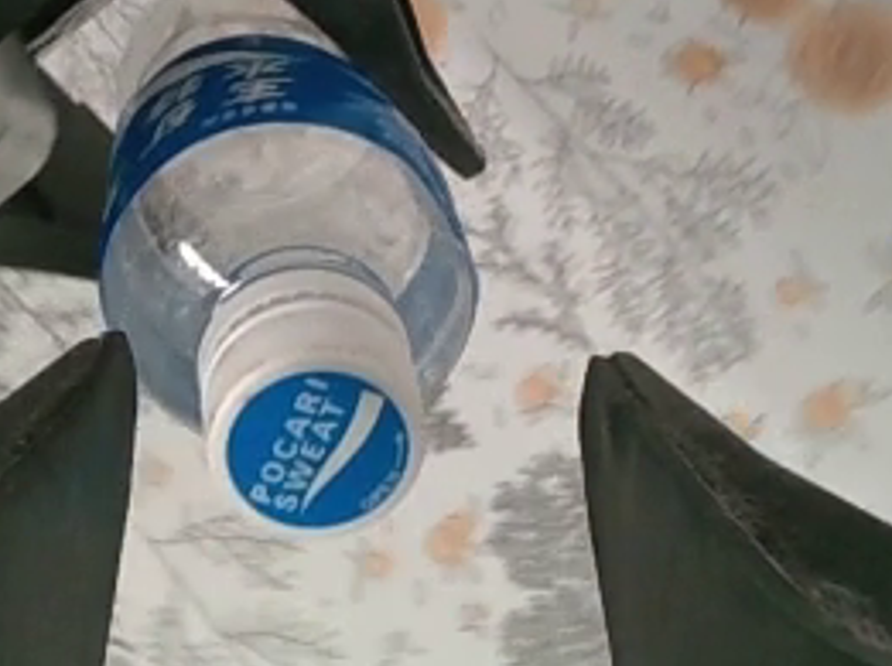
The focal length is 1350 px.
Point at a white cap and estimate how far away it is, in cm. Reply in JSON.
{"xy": [309, 377], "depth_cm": 17.7}
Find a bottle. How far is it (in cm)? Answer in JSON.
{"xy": [285, 261], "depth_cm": 19.9}
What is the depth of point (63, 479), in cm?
11.4
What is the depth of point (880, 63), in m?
0.474
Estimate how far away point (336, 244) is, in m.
0.207
